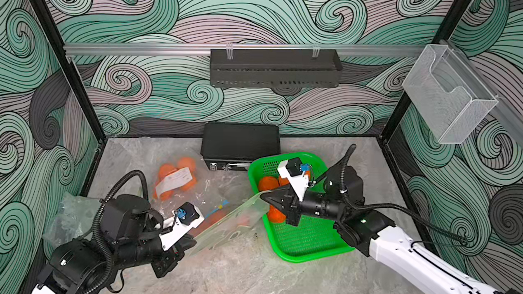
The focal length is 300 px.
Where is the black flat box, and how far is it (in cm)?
(218, 141), 114.6 cm
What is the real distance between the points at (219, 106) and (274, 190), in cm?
57.1
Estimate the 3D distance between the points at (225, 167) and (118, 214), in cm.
64.8
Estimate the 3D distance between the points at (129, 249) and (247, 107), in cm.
80.1
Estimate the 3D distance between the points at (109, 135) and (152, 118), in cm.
20.5
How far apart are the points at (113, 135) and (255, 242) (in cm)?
75.3
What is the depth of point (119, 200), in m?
0.481
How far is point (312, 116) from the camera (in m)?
1.213
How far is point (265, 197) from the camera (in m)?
0.725
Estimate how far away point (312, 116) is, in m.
1.216
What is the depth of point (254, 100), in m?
1.157
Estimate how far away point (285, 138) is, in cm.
124.7
